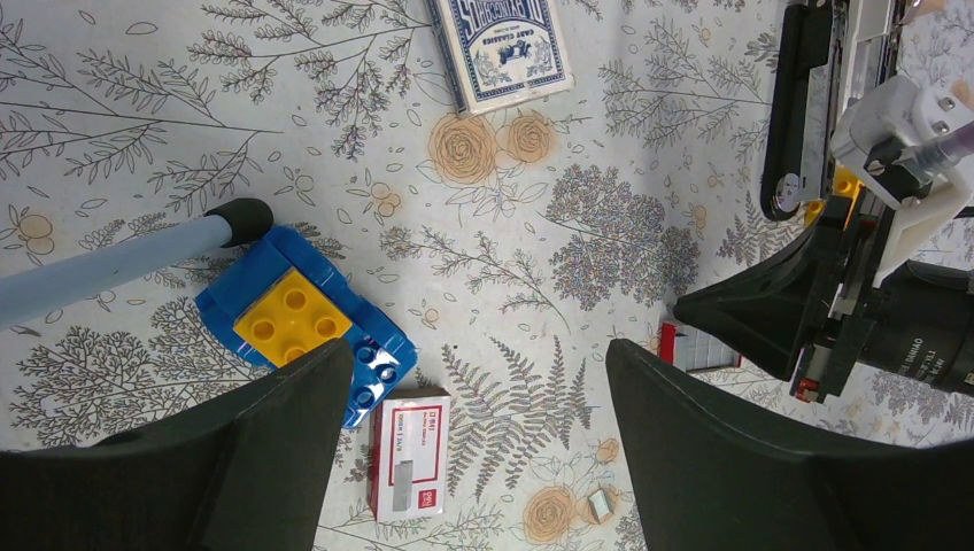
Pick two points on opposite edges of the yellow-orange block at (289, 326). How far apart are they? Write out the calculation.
Real size: about 3.1 cm
Opposite edges: (262, 354), (322, 294)
Size in pixels = sqrt((322 - 262)^2 + (354 - 294)^2) = 85 px
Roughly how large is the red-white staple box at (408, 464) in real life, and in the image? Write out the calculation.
Real size: about 7.0 cm
Opposite edges: (407, 518), (411, 389)
Size in pixels = sqrt((411 - 407)^2 + (518 - 389)^2) = 129 px
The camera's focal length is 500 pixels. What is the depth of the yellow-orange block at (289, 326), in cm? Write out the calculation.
Distance from the camera = focal length * real size / size in pixels = 500 * 3.1 / 85 = 18.2 cm
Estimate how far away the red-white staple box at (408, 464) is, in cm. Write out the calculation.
Distance from the camera = focal length * real size / size in pixels = 500 * 7.0 / 129 = 27.1 cm
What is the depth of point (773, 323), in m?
0.282
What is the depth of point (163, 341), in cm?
22.3
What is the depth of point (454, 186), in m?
0.269
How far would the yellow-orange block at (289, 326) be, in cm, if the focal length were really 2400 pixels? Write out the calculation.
Distance from the camera = focal length * real size / size in pixels = 2400 * 3.1 / 85 = 87.5 cm
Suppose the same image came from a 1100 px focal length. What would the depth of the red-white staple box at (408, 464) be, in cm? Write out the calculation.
Distance from the camera = focal length * real size / size in pixels = 1100 * 7.0 / 129 = 59.7 cm
